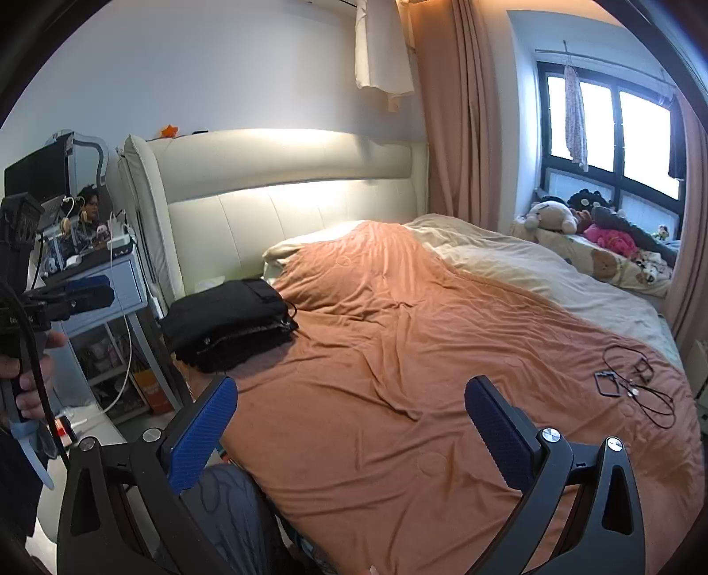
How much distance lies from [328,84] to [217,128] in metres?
0.66

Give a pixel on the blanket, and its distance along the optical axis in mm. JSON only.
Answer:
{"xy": [421, 376], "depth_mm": 522}

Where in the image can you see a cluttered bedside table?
(98, 270)

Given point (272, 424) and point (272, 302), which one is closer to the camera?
point (272, 424)

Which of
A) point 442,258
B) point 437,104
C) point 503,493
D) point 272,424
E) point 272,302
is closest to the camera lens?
point 503,493

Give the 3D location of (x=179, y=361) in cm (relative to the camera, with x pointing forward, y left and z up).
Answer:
(56.9, 39.8, -14.2)

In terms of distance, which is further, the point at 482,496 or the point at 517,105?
the point at 517,105

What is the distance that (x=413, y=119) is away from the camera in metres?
1.59

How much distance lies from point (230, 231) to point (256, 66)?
2.642ft

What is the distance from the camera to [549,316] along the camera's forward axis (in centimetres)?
67.0

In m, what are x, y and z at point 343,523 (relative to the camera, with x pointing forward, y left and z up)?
(0.291, 0.009, -0.295)

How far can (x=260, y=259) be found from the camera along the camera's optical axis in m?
1.11

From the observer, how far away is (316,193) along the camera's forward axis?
126.3cm

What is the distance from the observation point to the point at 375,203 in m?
1.54

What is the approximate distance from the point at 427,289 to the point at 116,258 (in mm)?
951

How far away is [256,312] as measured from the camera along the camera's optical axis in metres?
0.58

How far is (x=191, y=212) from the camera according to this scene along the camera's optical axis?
2.886 ft

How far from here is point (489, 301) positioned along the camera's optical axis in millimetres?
763

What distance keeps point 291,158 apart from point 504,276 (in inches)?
39.10

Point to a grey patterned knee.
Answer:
(230, 513)
